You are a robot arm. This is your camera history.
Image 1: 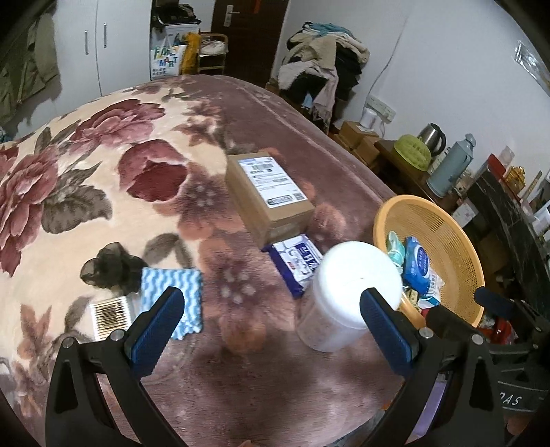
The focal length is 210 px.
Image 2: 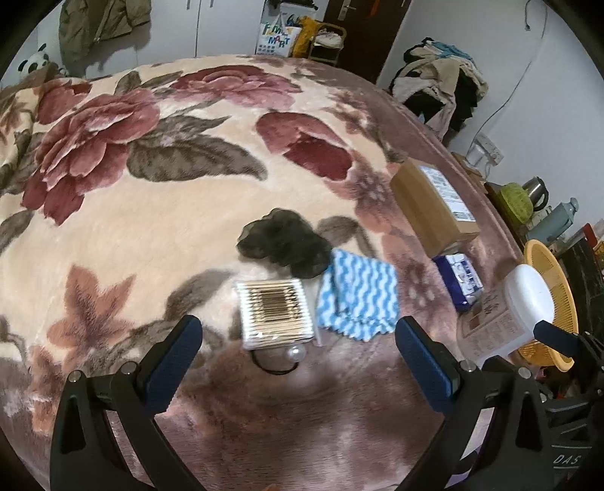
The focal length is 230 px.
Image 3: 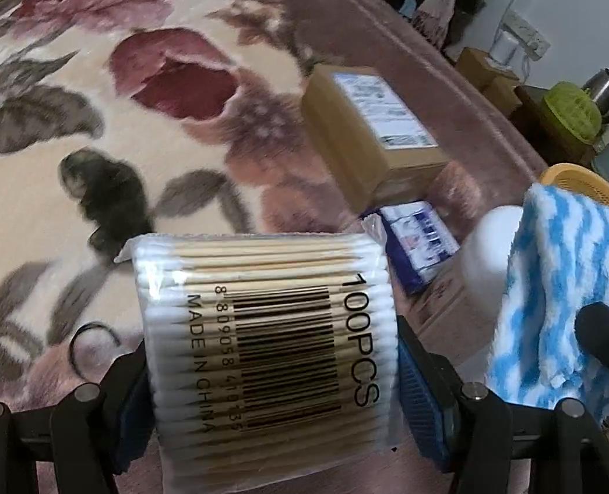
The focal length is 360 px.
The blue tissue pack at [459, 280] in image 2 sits 12.2 in from the camera.
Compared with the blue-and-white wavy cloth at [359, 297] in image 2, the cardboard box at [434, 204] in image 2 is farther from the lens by 3.1 in.
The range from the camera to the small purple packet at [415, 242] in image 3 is 13.8 in.
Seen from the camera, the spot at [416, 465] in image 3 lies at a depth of 9.9 in.
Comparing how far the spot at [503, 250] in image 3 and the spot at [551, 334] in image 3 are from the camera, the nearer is the spot at [551, 334] in image 3.
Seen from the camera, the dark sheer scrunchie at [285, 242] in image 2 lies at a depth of 9.3 in.
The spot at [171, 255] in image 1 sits 12.4 in from the camera.
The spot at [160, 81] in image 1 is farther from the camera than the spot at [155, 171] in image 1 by 14.8 in.
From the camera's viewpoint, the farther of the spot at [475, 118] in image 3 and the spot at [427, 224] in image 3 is the spot at [475, 118] in image 3.
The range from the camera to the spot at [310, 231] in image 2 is 9.7 in.
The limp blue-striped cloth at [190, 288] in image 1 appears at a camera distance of 10.5 in.
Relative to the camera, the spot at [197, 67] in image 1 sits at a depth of 47.5 in.
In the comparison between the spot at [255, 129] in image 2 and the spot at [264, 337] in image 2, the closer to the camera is the spot at [264, 337] in image 2.
